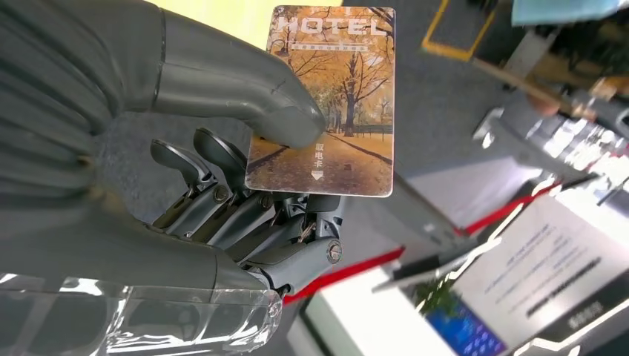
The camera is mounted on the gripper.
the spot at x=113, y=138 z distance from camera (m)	1.2
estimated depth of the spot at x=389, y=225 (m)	1.3
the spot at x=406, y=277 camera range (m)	1.2
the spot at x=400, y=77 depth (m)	2.0
